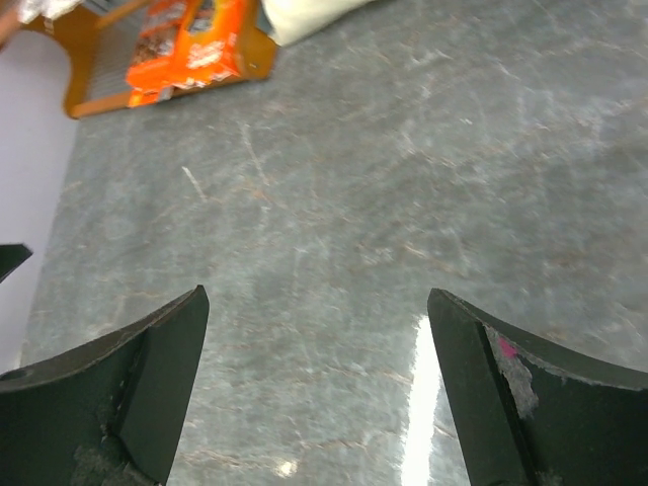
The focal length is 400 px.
Measured from the camera, the farther of the surface at [245, 51] and the surface at [78, 382] is the surface at [245, 51].
Comparing how far the surface at [520, 87] and the surface at [406, 141] are from the camera, the farther is the surface at [406, 141].
Along the camera's viewing axis, the surface at [226, 457] is thirteen inches out.
In this image, the depth of the surface at [553, 360] is roughly three inches.
Measured from the camera, the surface at [45, 143] is twenty-seven inches away.
The Euclidean distance from the surface at [78, 382] to the surface at [520, 87] measures eleven inches.
